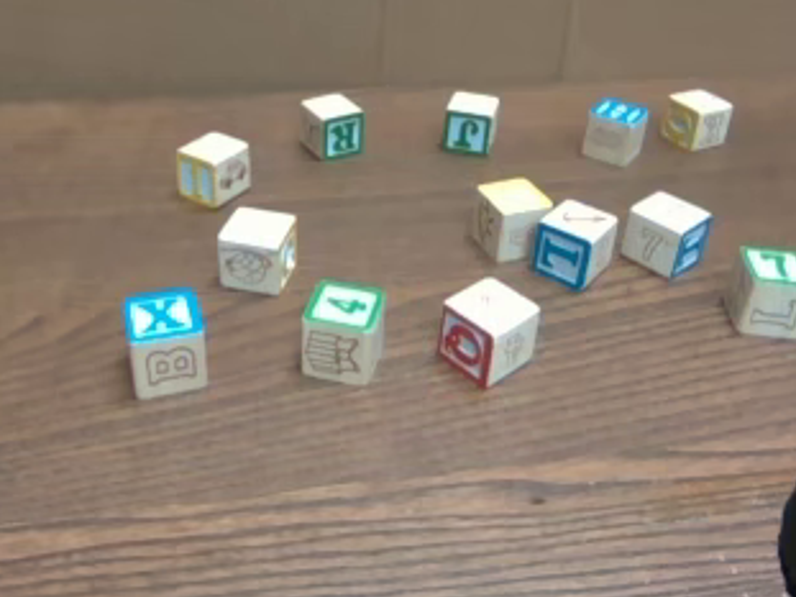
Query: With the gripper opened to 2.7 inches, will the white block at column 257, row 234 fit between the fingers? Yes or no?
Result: yes
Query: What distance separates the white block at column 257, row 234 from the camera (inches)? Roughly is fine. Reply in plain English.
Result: The white block at column 257, row 234 is at a depth of 16 inches.
